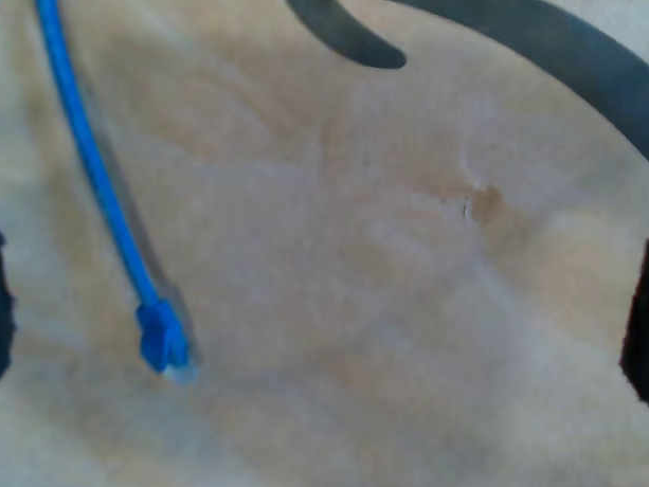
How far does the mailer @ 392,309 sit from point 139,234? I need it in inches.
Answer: 4.1 in
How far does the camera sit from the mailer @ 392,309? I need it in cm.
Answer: 26.0 cm
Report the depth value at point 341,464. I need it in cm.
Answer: 28.4 cm
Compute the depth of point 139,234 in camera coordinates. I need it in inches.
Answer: 9.8 in
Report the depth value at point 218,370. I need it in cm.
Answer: 26.7 cm
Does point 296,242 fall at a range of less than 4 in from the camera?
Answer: no
